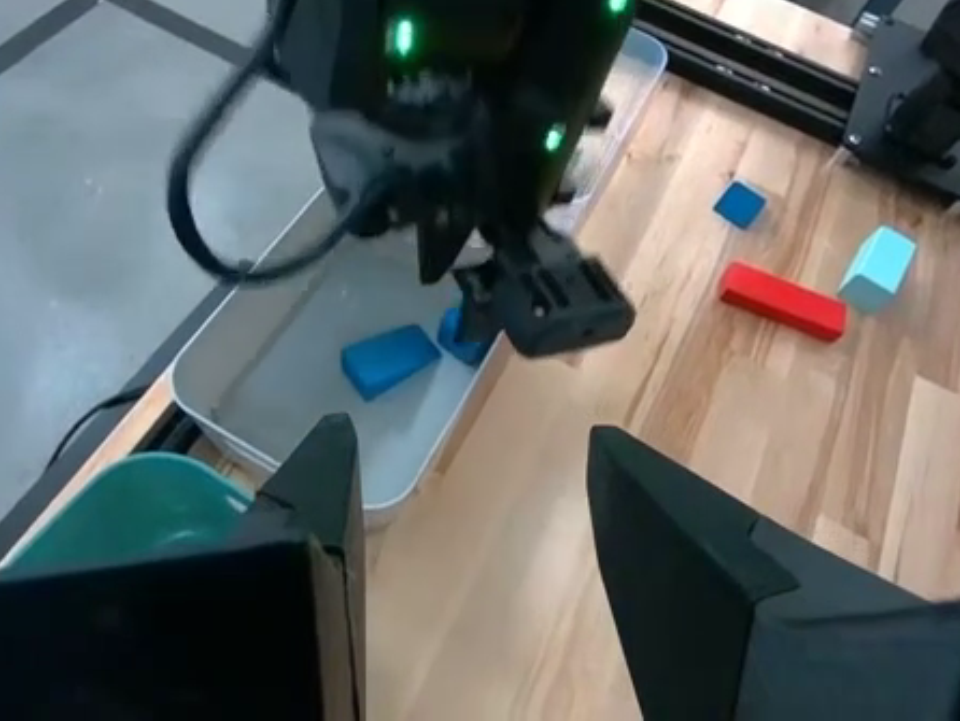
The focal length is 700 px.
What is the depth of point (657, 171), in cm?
57.4
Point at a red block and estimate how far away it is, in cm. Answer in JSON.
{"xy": [756, 291], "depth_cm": 50.8}
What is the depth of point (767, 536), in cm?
7.2
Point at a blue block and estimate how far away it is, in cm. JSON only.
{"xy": [379, 362], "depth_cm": 43.0}
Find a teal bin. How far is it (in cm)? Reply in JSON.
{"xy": [158, 506], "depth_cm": 36.6}
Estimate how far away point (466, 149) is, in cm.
26.9
